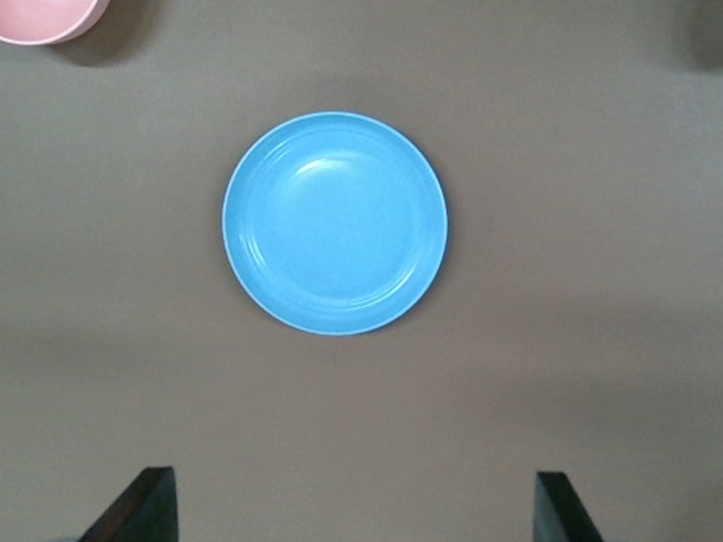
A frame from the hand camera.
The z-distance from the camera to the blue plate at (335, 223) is 22 inches.
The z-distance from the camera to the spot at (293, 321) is 22 inches.
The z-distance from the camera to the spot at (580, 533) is 5 inches.
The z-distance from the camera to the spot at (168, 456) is 24 inches.
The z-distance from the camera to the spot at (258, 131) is 22 inches.
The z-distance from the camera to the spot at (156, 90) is 22 inches.
